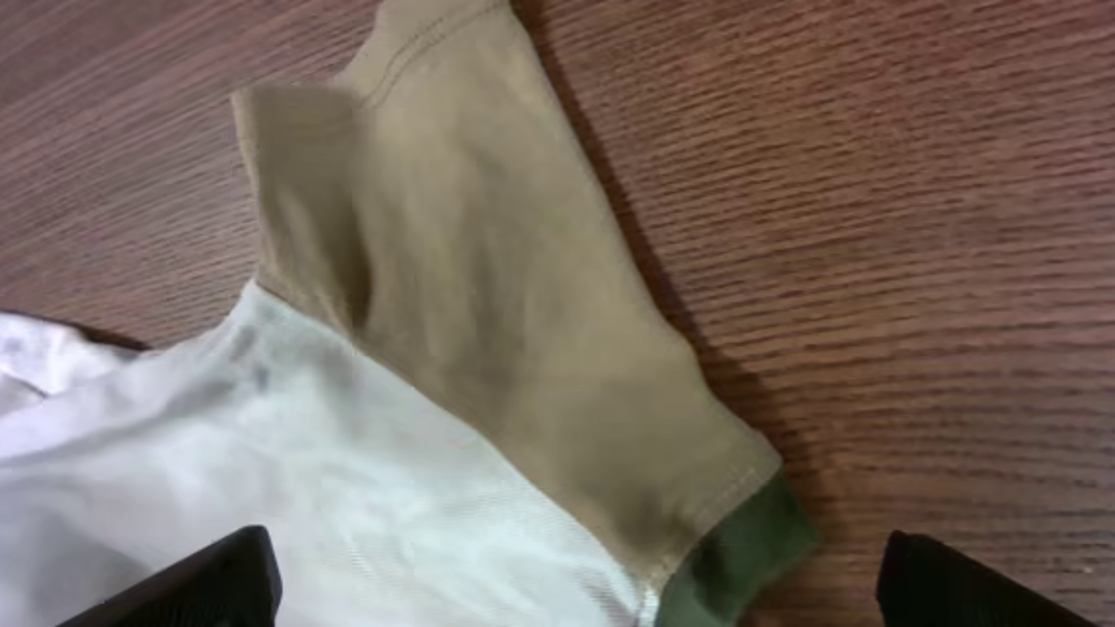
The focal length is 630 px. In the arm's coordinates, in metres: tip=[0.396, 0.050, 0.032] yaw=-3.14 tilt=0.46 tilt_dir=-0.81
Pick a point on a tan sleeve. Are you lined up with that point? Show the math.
Tan sleeve: at (448, 248)
Going straight down, the gripper lands at: (659, 475)
Gap right in the image ≈ -0.051 m
Gap up in the image ≈ 0.049 m
Image right, in the arm's axes = (cos(yaw), sin(yaw)) = (cos(-3.14), sin(-3.14)) = (-1.000, -0.002)
Image up, in the arm's axes = (-sin(yaw), cos(yaw)) = (0.002, -1.000)
Move = gap right × image right + gap up × image up = -0.051 × (-1.000, -0.002) + 0.049 × (0.002, -1.000) = (0.051, -0.049) m
Target = tip + move = (0.396, 0.050) + (0.051, -0.049) = (0.447, 0.001) m
Distance to move = √(0.051² + (-0.049)²) = 0.071 m
Lined up (within 0.02 m)? 0.071 ≥ 0.02, so no
